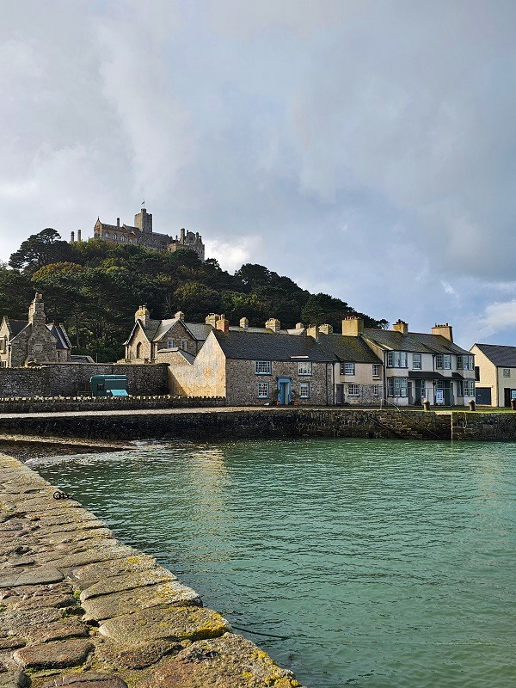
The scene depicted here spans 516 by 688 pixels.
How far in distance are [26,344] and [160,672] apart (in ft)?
166

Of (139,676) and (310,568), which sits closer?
(139,676)

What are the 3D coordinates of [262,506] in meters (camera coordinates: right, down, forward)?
(0.11, 3.82, 12.97)

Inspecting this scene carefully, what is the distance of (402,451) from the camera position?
84.3 feet

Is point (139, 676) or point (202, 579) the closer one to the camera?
point (139, 676)

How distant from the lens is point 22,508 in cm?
830

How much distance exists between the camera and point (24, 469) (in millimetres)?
12305

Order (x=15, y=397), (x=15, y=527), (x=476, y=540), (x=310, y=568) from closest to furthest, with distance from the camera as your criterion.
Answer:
(x=15, y=527)
(x=310, y=568)
(x=476, y=540)
(x=15, y=397)

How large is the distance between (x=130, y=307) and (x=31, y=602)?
2968 inches

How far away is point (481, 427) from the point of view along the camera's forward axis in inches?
1249

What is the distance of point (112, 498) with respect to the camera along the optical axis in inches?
547

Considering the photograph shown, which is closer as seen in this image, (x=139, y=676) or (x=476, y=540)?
(x=139, y=676)

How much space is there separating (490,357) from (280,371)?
24.6 m

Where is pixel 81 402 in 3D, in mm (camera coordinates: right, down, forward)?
(-10457, 3435, 32594)

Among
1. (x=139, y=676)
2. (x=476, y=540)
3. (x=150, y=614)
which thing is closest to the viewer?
(x=139, y=676)

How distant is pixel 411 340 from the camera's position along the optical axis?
50000 millimetres

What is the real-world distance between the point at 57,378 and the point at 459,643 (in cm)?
3574

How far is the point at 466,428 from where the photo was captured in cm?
3166

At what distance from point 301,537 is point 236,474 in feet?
26.0

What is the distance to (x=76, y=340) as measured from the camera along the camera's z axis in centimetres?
6856

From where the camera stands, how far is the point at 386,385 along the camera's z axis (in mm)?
46344

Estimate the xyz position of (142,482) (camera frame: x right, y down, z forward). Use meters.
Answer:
(-3.41, 4.07, 16.23)

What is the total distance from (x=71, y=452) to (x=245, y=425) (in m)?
10.9
